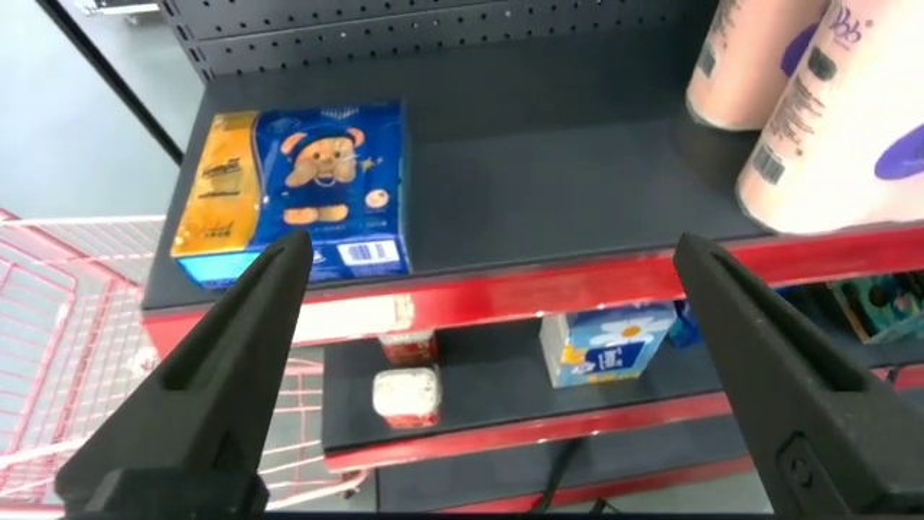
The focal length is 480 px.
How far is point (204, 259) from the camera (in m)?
0.326
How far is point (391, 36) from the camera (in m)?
0.513
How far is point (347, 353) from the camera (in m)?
0.791
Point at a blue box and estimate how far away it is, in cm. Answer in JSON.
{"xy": [299, 171], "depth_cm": 35.3}
